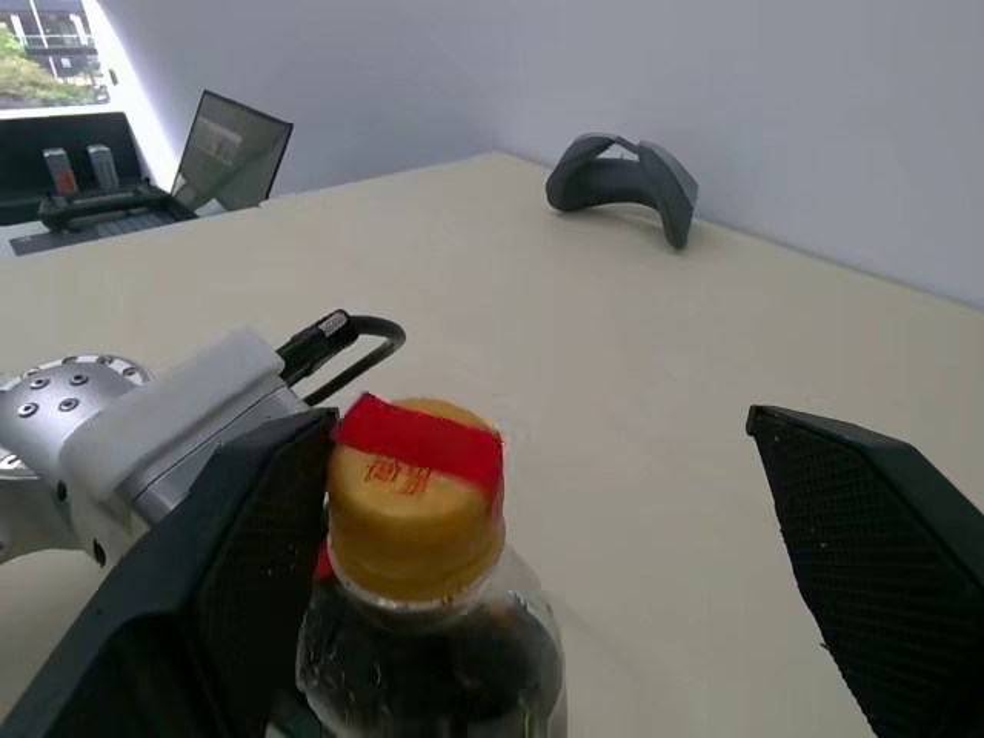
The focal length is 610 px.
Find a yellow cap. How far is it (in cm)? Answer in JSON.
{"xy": [418, 534], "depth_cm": 8.5}
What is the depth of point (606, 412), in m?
0.417
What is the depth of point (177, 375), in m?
0.142
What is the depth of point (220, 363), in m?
0.150
